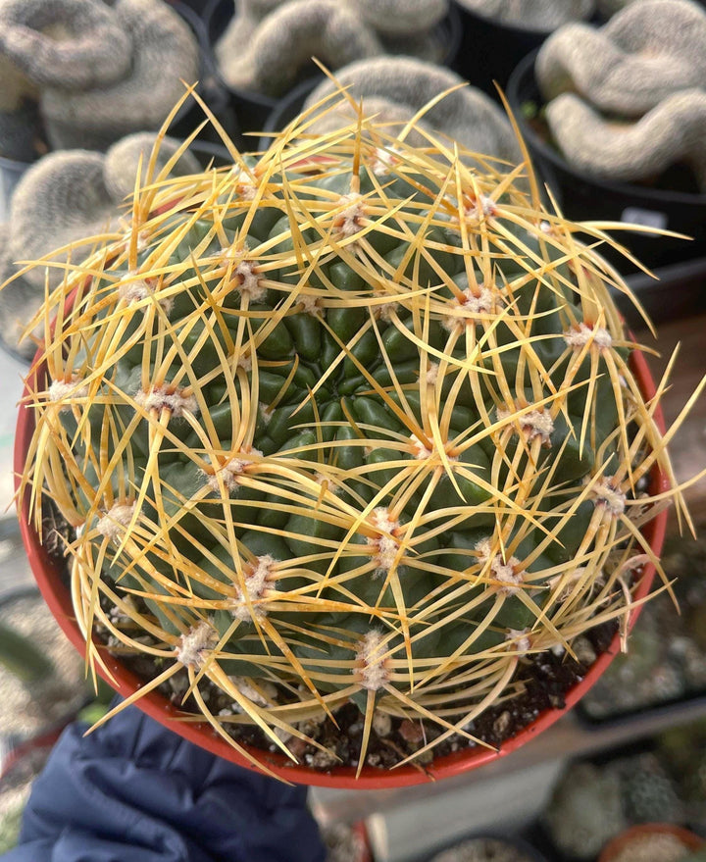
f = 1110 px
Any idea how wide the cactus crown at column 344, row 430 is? roughly 0.15 metres
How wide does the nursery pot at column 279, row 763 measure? roughly 0.15 metres
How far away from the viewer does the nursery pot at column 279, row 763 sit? roughly 0.29 metres
